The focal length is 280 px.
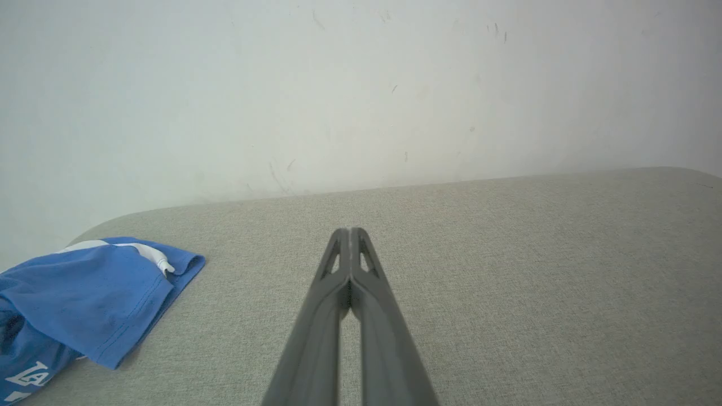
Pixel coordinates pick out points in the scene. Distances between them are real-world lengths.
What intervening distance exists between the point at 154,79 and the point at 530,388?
1.959 ft

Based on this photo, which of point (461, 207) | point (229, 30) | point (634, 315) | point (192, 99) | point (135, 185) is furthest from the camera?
point (135, 185)

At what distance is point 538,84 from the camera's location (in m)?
0.48

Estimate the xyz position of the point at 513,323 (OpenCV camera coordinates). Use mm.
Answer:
(125, 103, 224)

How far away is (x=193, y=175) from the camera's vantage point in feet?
1.75

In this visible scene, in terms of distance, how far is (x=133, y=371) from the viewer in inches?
8.23

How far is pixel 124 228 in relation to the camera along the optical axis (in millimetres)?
391

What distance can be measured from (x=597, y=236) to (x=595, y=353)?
0.15 metres

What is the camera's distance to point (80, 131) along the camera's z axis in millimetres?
466

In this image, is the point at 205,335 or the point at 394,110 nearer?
the point at 205,335

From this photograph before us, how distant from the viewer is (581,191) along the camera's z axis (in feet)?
1.29

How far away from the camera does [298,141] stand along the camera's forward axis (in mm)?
512

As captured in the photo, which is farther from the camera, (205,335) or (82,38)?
(82,38)

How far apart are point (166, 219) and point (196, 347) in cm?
24.7

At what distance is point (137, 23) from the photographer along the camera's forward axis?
0.39 meters

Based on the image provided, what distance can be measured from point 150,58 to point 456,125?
0.51 m

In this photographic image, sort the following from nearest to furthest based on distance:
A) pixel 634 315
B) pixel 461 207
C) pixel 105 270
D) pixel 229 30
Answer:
1. pixel 634 315
2. pixel 105 270
3. pixel 461 207
4. pixel 229 30

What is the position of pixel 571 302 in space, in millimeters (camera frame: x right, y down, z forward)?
(184, 93, 237)

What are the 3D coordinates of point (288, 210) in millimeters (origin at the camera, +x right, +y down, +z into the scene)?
(-98, 20, 391)

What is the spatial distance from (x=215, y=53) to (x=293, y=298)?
0.39 metres

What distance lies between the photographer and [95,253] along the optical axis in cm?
28.6

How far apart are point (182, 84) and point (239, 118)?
9.7 cm

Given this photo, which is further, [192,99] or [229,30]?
[192,99]
